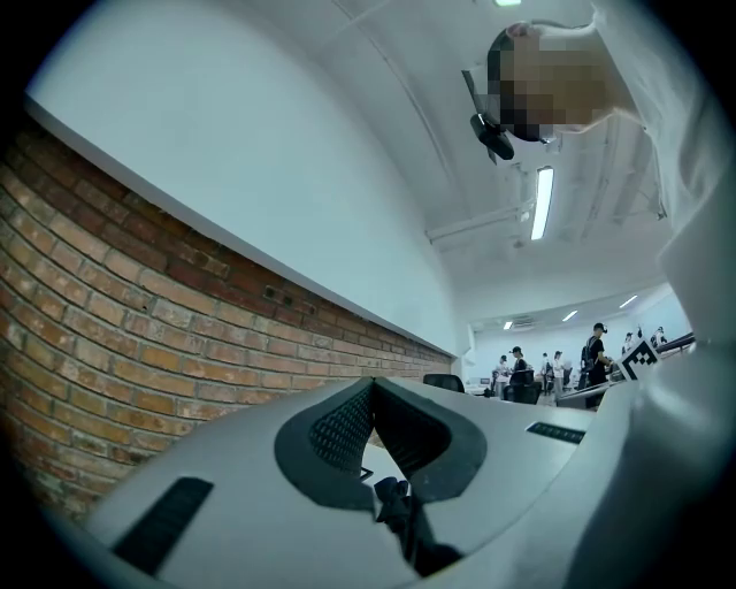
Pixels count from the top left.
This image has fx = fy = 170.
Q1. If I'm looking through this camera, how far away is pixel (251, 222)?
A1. 40.2 centimeters

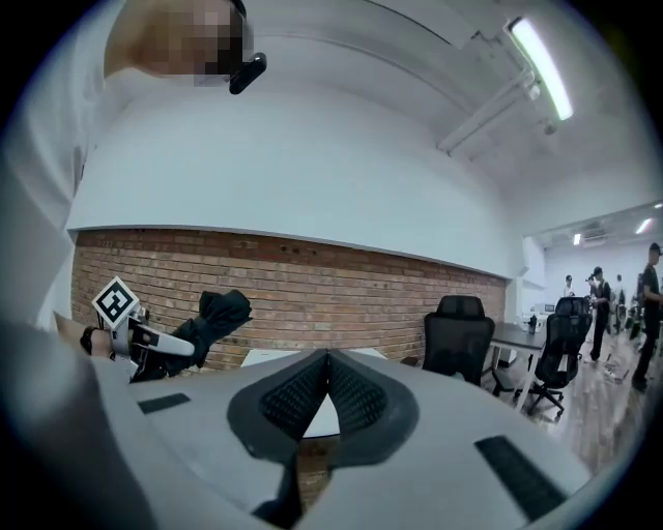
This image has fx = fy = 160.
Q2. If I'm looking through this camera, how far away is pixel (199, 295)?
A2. 76.5 centimeters

